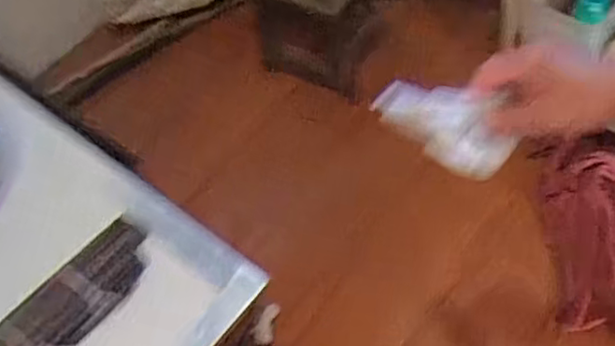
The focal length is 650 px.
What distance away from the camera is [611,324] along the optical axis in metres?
1.13

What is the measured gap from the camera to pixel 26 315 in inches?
27.27

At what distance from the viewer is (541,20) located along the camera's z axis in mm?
1082

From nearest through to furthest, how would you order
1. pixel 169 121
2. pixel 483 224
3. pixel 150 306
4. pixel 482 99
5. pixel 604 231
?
pixel 482 99, pixel 150 306, pixel 604 231, pixel 483 224, pixel 169 121

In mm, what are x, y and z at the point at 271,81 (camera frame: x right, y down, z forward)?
(-73, -212, 1589)

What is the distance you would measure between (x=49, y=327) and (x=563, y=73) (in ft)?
1.76

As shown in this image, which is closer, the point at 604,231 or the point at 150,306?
the point at 150,306

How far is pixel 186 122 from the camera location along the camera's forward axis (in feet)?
5.34

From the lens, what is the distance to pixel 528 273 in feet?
4.08

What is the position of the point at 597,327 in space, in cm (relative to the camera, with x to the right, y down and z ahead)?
(54.6, 29.2, 113.9)

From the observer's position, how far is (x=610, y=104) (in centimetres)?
40.6

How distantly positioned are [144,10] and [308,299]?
2.853ft

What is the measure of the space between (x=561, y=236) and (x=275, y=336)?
1.980 feet

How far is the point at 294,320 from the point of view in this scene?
1.35 metres

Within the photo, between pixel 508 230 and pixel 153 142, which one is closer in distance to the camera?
pixel 508 230

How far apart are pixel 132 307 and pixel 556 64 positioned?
46.8cm

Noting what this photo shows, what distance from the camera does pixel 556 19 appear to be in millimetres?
1076

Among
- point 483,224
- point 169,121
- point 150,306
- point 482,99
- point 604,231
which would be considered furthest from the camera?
point 169,121

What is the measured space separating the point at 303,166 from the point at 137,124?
15.57 inches

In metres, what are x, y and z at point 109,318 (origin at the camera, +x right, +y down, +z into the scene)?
(-0.184, 0.141, 0.676)

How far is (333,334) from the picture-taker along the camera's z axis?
53.74 inches

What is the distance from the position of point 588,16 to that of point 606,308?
54.5cm

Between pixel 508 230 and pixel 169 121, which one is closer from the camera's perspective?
pixel 508 230
